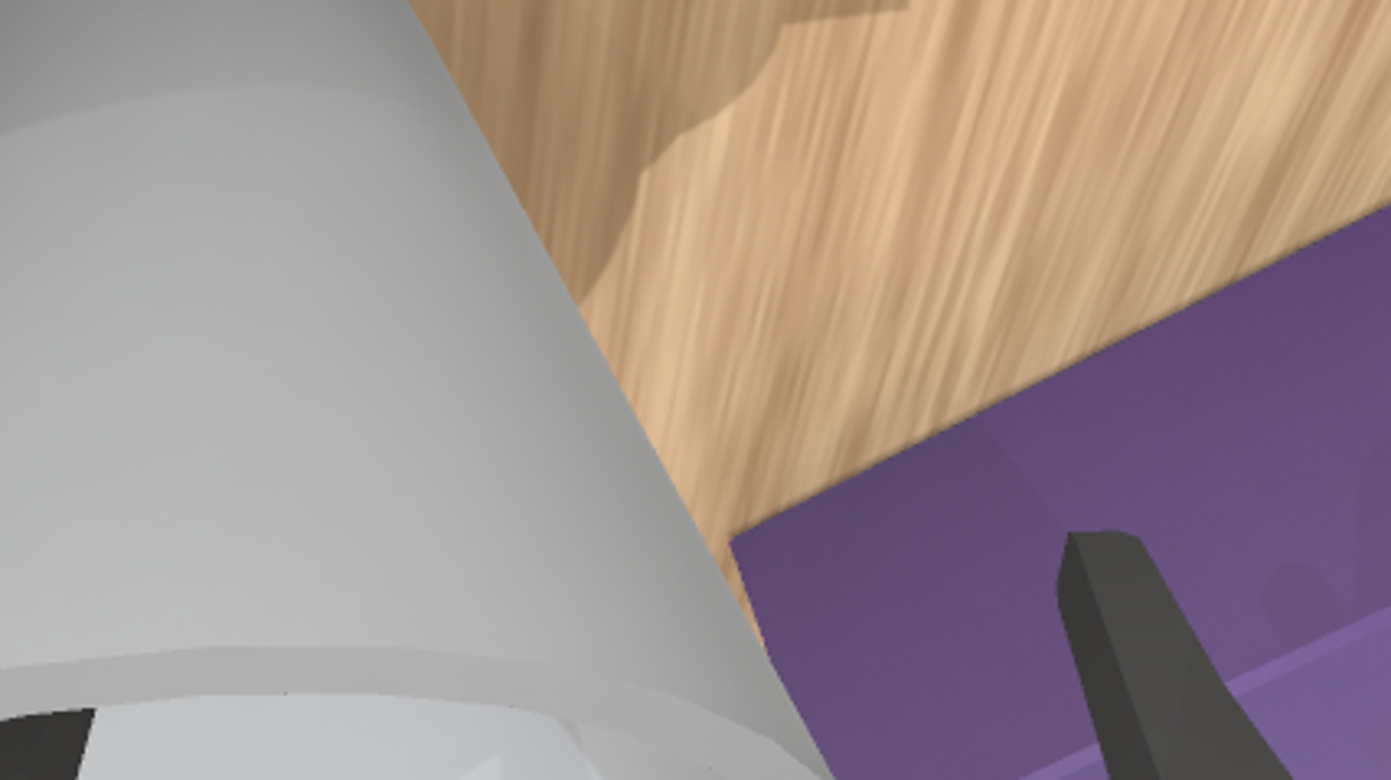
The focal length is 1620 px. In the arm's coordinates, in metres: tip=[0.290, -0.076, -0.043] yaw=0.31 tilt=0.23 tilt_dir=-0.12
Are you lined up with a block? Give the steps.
Block: pixel (1311, 530)
Going straight down, the gripper lands at: (544, 394)
Gap right in the picture ≈ 0.080 m
Gap up in the picture ≈ -0.060 m
Picture right, in the arm's axes = (cos(yaw), sin(yaw)) = (cos(0.31), sin(0.31)) = (0.952, 0.305)
Picture up, in the arm's axes = (-sin(yaw), cos(yaw)) = (-0.305, 0.952)
Move = gap right · picture right + gap up · picture up = 0.080 · (0.952, 0.305) + (-0.060) · (-0.305, 0.952) = (0.094, -0.033) m
New position = tip + move = (0.290, -0.076) + (0.094, -0.033) = (0.384, -0.109) m
Distance to move = √(0.094² + (-0.033)²) = 0.100 m
Lined up (within 0.02 m)? 0.100 ≥ 0.02, so no
